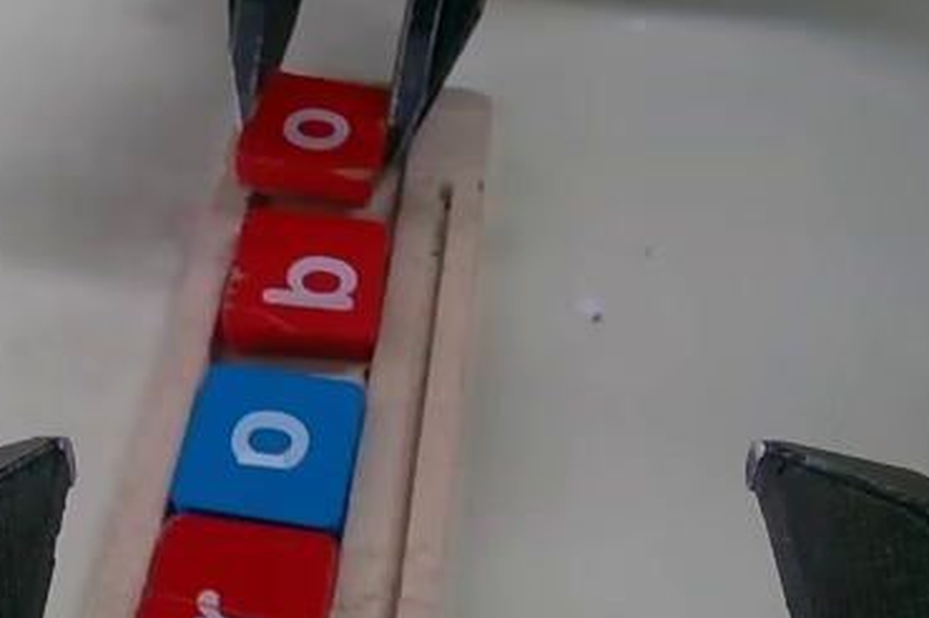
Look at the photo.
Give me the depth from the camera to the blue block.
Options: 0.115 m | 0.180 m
0.180 m
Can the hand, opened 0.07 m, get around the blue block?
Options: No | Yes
Yes
